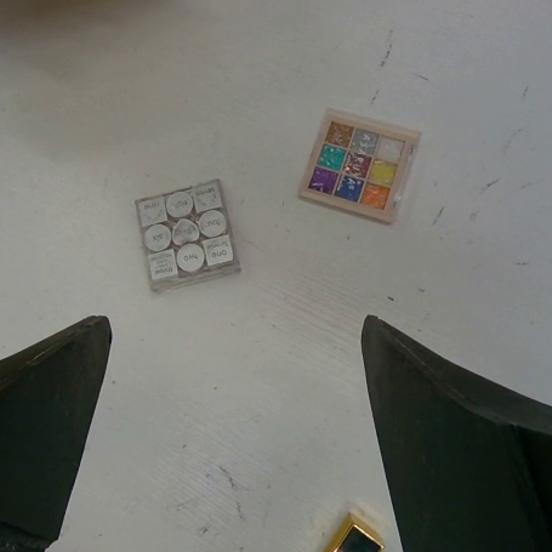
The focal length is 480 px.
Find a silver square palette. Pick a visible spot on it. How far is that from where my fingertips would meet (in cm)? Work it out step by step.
Where the fingertips would meet: pixel (234, 328), depth: about 14.9 cm
Silver square palette: pixel (188, 246), depth: about 33.8 cm
Forward = object depth - fingertip depth = 33.8 - 14.9 = 18.9 cm
Right of the fingertips: about -4.1 cm
Down from the fingertips: about -3.7 cm
Total distance = sqrt(forward^2 + right^2 + down^2) = sqrt(18.9^2 + (-4.1)^2 + (-3.7)^2) = 19.7 cm
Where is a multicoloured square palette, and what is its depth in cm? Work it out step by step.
Location: (360, 158)
Edge pixels: (312, 150), (405, 178)
Size in the image = sqrt((405 - 312)^2 + (178 - 150)^2) = 97 px
Real size: about 7.0 cm
Distance from the camera = focal length * real size / size in the image = 480 * 7.0 / 97 = 34.6 cm
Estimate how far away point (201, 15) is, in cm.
39.1
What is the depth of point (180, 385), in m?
0.33
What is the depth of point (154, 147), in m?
0.37
